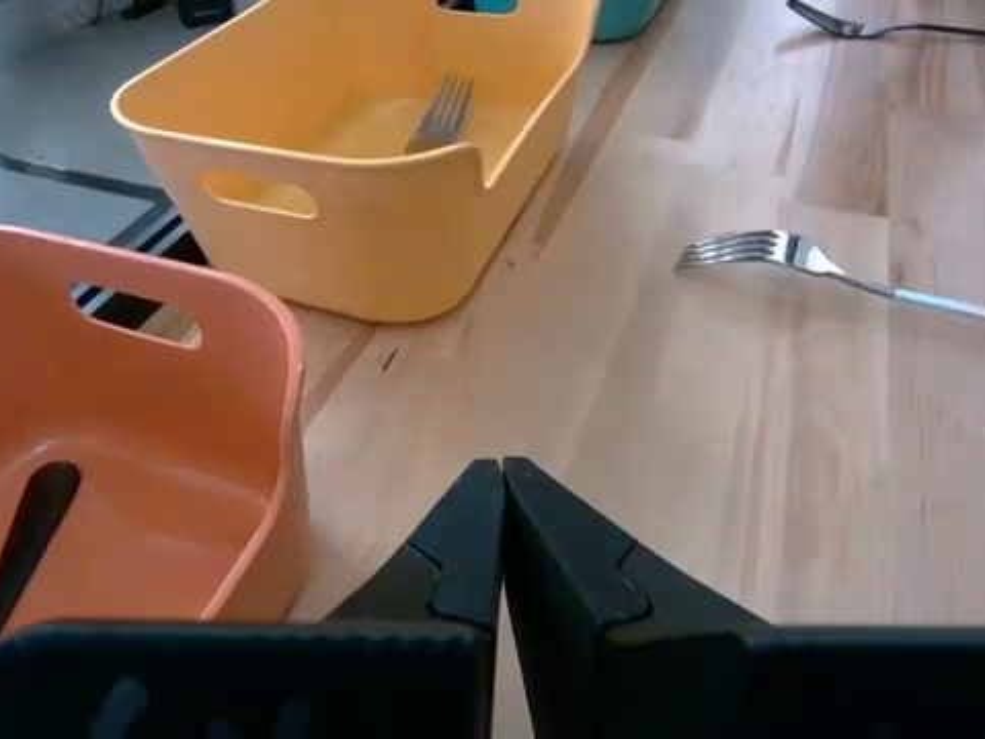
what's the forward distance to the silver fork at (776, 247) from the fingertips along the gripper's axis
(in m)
0.166 m.
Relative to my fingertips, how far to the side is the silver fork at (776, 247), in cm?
Right: 12.0 cm.
